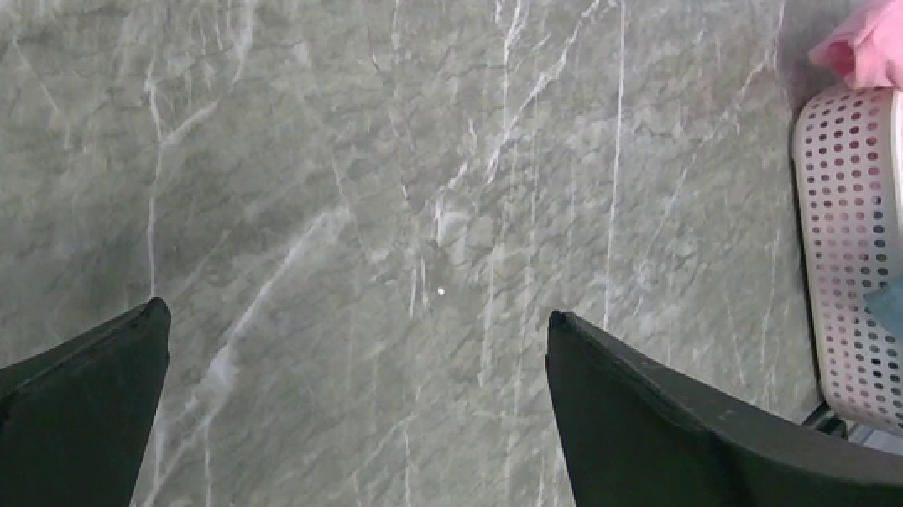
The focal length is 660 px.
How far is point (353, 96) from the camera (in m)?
0.31
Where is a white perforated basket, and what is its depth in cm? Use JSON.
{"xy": [855, 257], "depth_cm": 53.1}
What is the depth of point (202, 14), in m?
0.27
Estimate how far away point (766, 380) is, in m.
0.55
